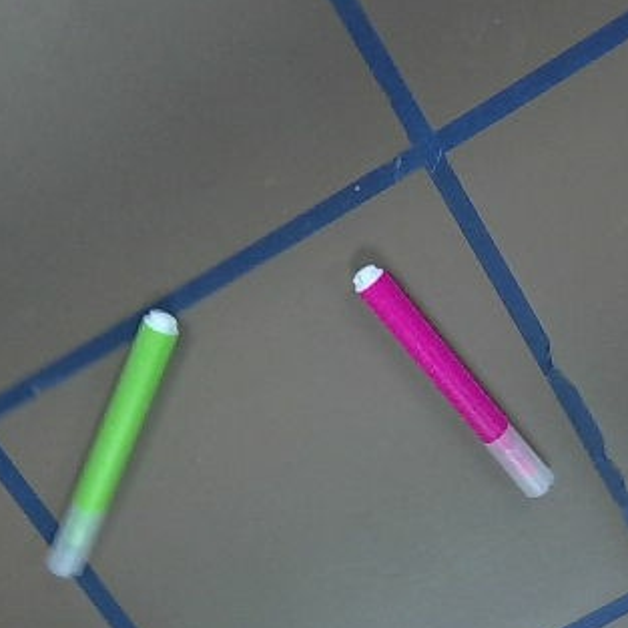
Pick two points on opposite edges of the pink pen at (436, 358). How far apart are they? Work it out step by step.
Actual size ≈ 13.2 cm
Edges: (363, 270), (546, 491)
Apparent size = √((546 - 363)² + (491 - 270)²) = 287 px
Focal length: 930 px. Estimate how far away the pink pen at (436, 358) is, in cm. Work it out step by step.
Depth = focal length × actual size / apparent size = 930 × 13.2 / 287 = 42.8 cm
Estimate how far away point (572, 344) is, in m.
0.420
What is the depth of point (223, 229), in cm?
40.2
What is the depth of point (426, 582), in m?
0.448
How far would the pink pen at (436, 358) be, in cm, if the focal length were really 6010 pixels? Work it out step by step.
Depth = focal length × actual size / apparent size = 6010 × 13.2 / 287 = 276.4 cm
